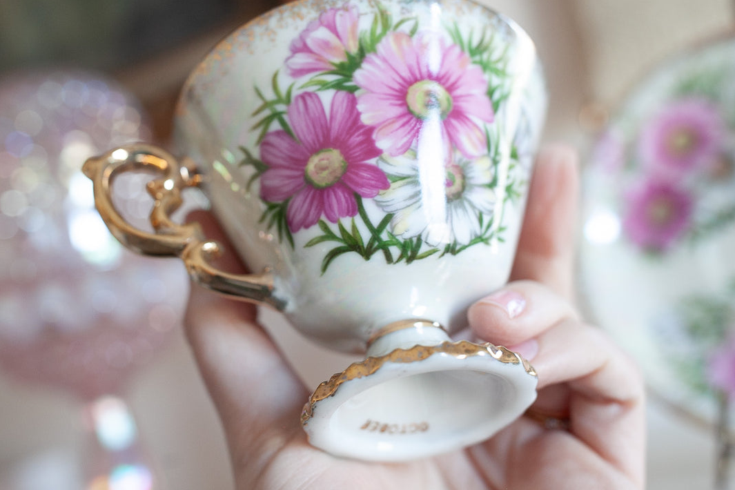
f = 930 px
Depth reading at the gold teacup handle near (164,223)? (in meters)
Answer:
approximately 0.196 meters
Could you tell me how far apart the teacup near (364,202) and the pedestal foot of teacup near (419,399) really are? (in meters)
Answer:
approximately 0.050 meters
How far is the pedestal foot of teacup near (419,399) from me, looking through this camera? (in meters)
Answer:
approximately 0.201 meters
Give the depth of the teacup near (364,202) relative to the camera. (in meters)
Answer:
approximately 0.177 meters
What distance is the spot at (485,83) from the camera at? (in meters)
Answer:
approximately 0.186 meters
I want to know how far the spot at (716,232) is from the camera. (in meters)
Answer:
approximately 0.293 meters
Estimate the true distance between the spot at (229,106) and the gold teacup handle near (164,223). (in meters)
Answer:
approximately 0.030 meters
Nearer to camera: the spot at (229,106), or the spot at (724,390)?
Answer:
the spot at (229,106)
